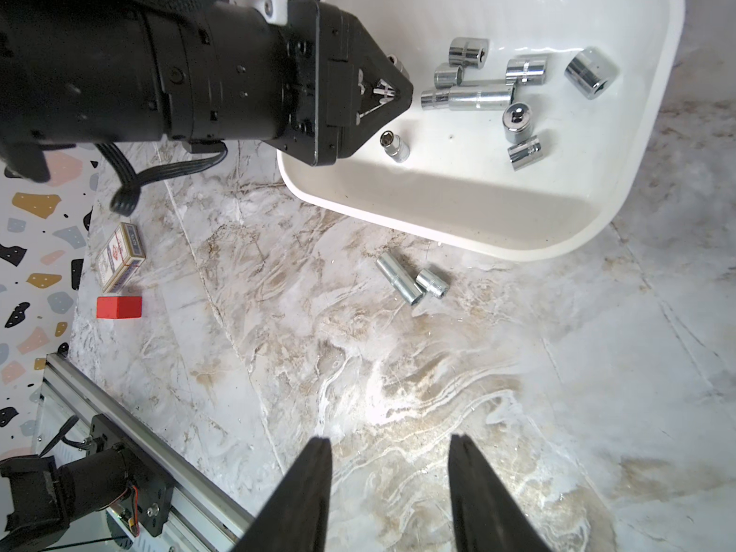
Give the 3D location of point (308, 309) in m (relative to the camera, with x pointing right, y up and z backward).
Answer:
(-0.059, -0.031, -0.325)

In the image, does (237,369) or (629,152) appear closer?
(629,152)

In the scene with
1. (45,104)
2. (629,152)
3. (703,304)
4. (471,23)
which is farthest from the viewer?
(471,23)

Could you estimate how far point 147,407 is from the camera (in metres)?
0.459

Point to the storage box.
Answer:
(483, 227)

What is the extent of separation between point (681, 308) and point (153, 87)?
0.948 ft

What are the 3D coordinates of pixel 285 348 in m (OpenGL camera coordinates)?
(-0.084, -0.071, -0.337)

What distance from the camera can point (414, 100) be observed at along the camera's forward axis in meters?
0.274

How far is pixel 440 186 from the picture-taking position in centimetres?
25.8

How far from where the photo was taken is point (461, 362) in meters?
0.244

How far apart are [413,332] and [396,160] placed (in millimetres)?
140

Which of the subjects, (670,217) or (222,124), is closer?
(222,124)

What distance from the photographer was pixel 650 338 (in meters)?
0.185

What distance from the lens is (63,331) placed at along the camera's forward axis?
63.7 cm

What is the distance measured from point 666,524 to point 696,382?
0.269ft

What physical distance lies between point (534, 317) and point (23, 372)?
32.91 inches

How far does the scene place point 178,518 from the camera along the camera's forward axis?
0.414 m

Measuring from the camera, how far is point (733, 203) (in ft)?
0.552
